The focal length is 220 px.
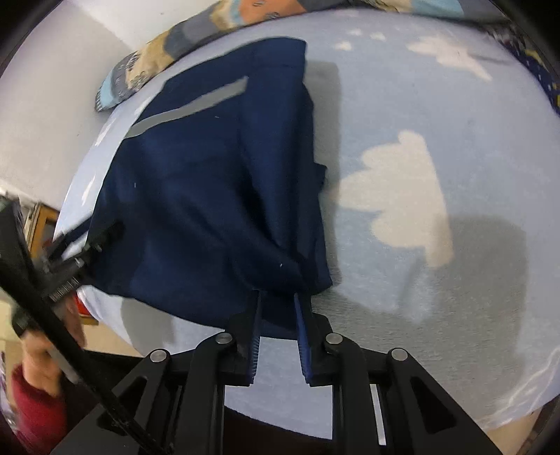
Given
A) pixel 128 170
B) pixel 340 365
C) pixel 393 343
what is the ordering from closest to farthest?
pixel 340 365 < pixel 393 343 < pixel 128 170

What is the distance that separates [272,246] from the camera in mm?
105

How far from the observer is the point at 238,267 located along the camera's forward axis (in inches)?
4.58

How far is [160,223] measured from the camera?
14.6 centimetres

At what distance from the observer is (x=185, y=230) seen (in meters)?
0.135

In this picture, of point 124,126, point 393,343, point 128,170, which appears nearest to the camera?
point 393,343

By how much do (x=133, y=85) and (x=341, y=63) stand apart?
84.0 cm

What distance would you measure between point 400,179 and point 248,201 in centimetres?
9.9

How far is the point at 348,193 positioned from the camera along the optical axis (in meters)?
0.133

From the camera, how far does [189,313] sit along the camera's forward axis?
0.417ft

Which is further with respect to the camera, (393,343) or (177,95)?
(177,95)

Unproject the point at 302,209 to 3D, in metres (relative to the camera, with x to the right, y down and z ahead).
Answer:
(0.013, -0.017, 0.110)

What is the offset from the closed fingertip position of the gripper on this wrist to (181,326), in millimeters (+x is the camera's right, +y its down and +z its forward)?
(-81, 35, 29)

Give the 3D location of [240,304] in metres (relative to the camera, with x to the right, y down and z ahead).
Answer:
(-0.020, 0.035, 0.116)

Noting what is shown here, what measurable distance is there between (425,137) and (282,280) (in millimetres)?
148

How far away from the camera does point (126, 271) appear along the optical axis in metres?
0.145

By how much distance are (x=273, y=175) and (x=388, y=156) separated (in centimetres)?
8.6

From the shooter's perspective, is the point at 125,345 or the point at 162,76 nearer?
the point at 125,345

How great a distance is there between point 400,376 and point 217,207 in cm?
12.0

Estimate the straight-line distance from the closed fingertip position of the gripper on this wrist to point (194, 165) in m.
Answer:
0.110

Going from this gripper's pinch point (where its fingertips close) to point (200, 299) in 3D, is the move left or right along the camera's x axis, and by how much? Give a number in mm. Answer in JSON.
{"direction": "left", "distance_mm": 47}

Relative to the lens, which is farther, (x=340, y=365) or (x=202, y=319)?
(x=202, y=319)

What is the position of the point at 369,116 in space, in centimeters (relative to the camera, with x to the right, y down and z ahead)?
(7.6, -10.3, 14.4)

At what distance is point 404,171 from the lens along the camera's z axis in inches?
4.76

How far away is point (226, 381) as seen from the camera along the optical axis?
6.2 centimetres

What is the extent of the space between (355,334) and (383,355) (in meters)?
0.043

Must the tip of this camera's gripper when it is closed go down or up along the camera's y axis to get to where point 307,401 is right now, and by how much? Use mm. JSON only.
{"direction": "down", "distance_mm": 63}
